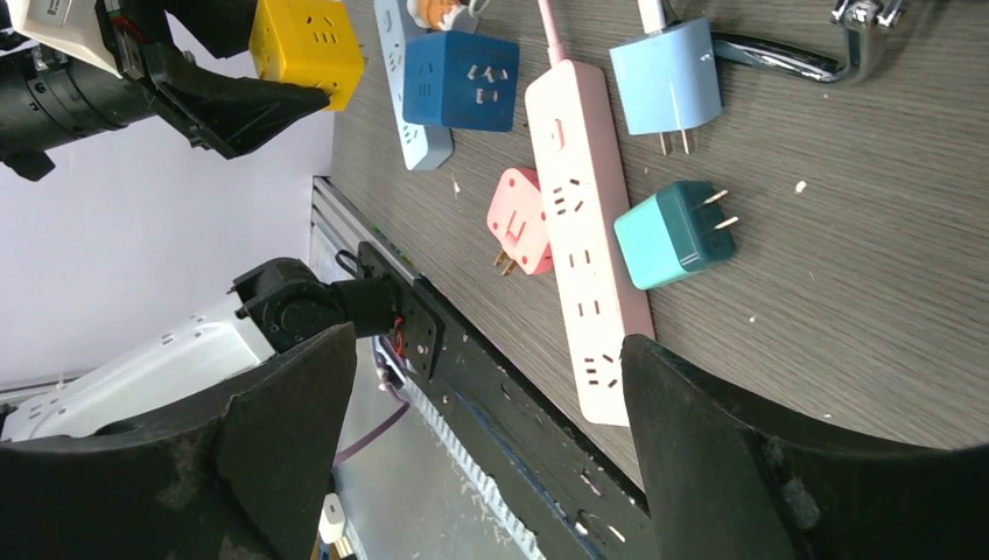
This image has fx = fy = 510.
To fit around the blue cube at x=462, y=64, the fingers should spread 8 cm.
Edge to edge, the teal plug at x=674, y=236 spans 5 cm.
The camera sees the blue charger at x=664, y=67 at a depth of 22 cm.
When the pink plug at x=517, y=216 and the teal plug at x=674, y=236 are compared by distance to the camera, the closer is the teal plug.
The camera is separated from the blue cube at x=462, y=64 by 33 cm.
